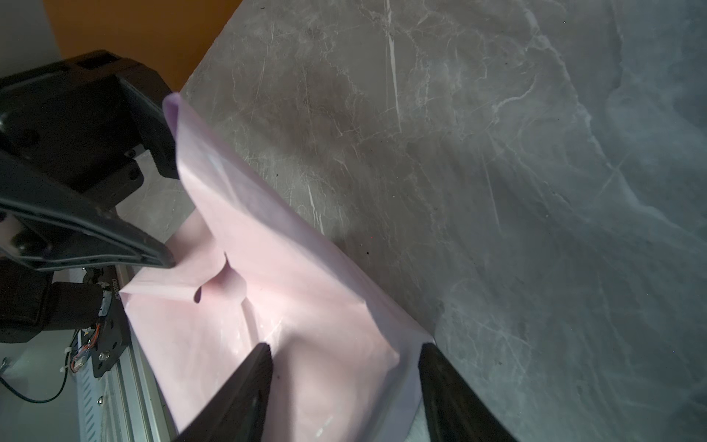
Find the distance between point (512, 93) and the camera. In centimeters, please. Its depth is about 21.3 centimeters.
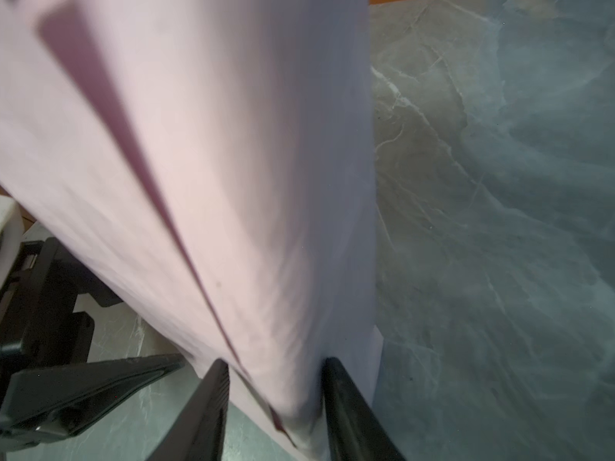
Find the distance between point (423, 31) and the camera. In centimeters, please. Its depth is about 33.9 centimeters.
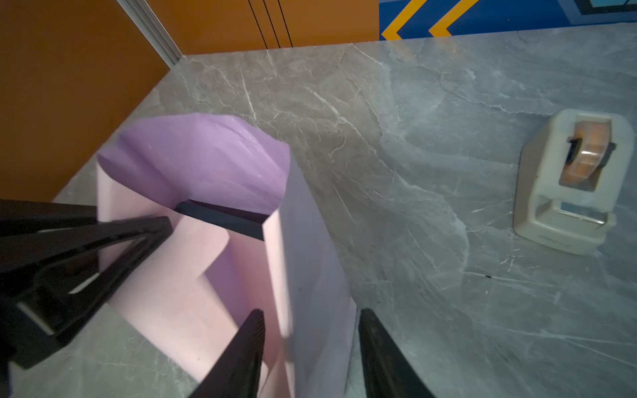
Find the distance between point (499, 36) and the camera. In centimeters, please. Its depth is about 35.0 centimeters.
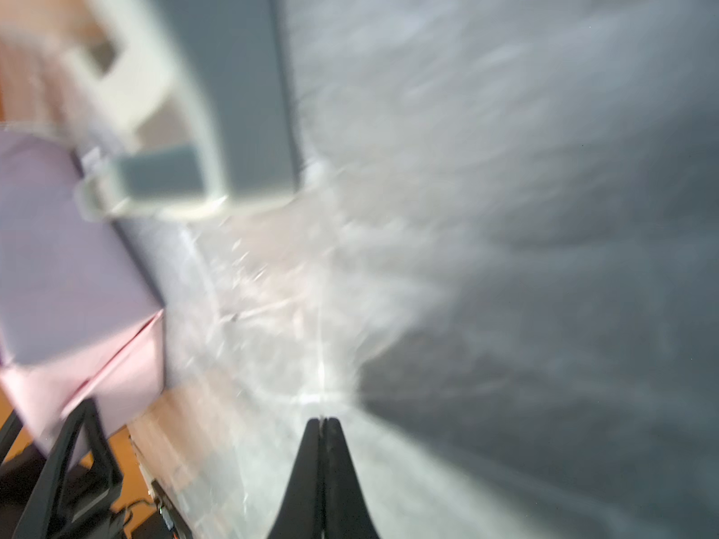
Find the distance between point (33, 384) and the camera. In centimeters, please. Its depth is about 15.3 centimeters.
